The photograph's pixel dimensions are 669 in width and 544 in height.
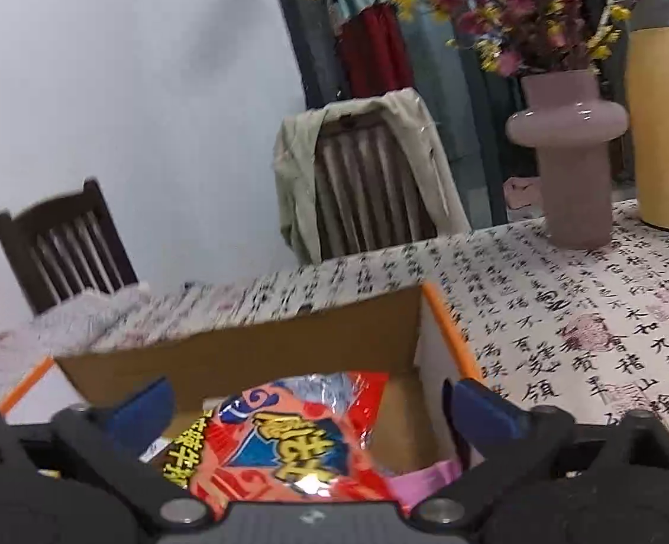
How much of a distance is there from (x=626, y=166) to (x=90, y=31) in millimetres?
3321

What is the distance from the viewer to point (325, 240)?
1355 millimetres

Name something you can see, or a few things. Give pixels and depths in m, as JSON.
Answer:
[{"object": "calligraphy-print cloth", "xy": [639, 325], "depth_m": 0.287}, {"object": "box", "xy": [254, 354], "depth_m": 0.313}]

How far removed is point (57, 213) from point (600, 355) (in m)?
1.113

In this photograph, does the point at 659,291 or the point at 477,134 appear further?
the point at 477,134

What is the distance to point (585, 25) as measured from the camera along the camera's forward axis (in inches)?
14.98

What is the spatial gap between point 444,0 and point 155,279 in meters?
1.263

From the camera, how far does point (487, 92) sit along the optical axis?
1771 millimetres

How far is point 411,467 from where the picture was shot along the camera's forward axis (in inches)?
9.14

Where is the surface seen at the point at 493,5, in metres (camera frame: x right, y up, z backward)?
(0.168, 0.277, -0.376)

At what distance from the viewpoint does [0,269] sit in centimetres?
74.2

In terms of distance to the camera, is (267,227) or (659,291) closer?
(659,291)

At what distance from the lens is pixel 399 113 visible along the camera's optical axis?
3.929 feet

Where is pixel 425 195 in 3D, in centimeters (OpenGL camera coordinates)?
(26.5, 22.3, -125.8)

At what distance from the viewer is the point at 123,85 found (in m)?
1.365

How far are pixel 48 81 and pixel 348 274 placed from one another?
3.490ft

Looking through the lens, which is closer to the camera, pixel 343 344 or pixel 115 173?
pixel 343 344

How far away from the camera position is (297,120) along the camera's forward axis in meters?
1.256
